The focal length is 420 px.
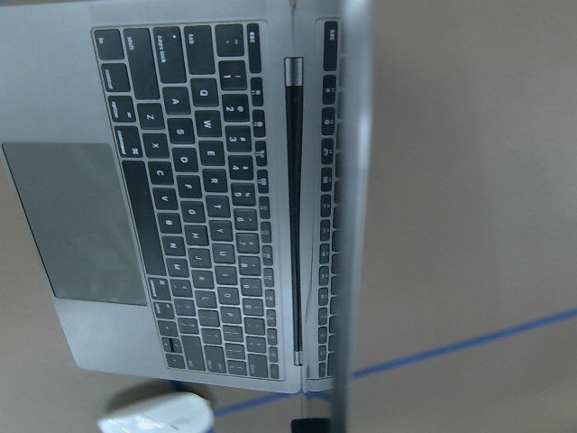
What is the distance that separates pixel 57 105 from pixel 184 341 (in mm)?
223

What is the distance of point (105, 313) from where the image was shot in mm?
375

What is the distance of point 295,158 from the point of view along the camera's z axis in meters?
0.291

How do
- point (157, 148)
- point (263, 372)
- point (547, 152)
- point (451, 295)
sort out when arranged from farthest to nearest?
1. point (263, 372)
2. point (451, 295)
3. point (547, 152)
4. point (157, 148)

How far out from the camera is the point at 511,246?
35.4 centimetres

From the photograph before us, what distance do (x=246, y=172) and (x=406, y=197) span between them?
0.130 metres

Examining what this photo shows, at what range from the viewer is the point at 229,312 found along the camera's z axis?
1.178 ft

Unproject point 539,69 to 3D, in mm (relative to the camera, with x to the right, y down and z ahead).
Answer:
(174, -103, 289)

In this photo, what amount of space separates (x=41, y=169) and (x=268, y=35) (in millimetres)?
191

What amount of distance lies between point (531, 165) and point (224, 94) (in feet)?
0.778

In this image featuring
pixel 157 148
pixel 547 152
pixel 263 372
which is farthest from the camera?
pixel 263 372

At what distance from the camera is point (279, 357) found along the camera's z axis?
1.290 ft

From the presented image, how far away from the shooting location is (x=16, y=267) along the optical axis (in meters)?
0.356

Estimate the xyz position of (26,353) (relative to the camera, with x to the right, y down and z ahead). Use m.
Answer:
(-0.253, 0.130, 0.402)

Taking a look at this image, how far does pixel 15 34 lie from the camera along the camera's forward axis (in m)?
0.261

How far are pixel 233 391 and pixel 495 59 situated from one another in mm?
370

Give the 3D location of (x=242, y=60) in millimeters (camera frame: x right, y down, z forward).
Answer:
(-29, -97, 259)

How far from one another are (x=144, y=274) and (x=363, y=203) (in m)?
0.187

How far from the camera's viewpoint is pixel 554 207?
1.106 feet

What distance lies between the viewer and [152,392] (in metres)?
0.424

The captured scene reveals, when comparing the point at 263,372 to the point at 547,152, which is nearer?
the point at 547,152

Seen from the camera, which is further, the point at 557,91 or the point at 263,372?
the point at 263,372

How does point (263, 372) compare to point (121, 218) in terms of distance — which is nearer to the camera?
point (121, 218)
